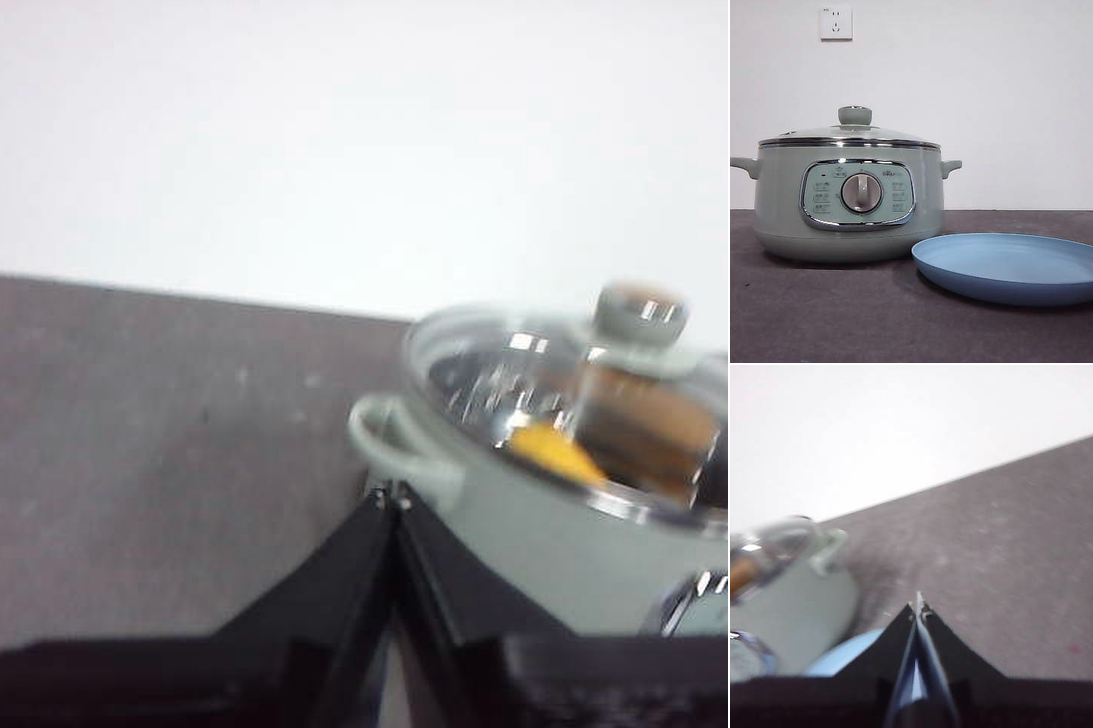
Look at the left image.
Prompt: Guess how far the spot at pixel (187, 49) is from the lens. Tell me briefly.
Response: 70.9 cm.

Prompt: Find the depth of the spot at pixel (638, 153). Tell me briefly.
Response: About 82.4 cm.

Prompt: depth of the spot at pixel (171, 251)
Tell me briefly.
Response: 79.1 cm, roughly.

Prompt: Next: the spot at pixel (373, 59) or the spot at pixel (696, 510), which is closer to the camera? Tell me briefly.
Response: The nearer one is the spot at pixel (696, 510).

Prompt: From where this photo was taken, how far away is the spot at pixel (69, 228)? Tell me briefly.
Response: 76.3 cm.

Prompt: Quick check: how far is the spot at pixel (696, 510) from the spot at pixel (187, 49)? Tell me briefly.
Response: About 65.5 cm, straight-line.

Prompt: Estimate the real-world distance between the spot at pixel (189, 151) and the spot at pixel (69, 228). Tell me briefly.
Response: roughly 15.5 cm

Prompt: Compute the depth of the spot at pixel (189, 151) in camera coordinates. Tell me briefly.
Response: Depth: 75.0 cm.

